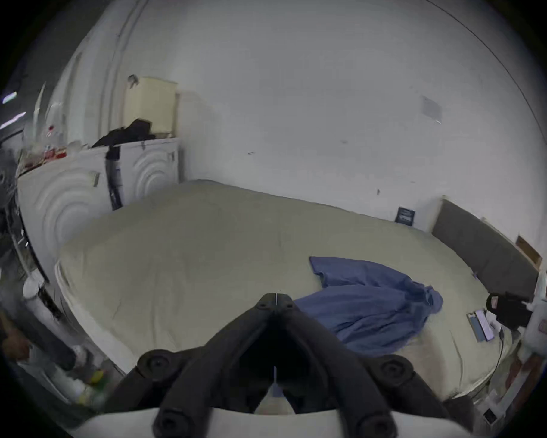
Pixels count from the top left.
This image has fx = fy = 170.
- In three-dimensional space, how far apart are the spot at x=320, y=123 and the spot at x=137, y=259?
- approx. 1224 mm
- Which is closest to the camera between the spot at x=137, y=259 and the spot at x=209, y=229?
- the spot at x=137, y=259
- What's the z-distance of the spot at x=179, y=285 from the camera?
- approx. 371 mm
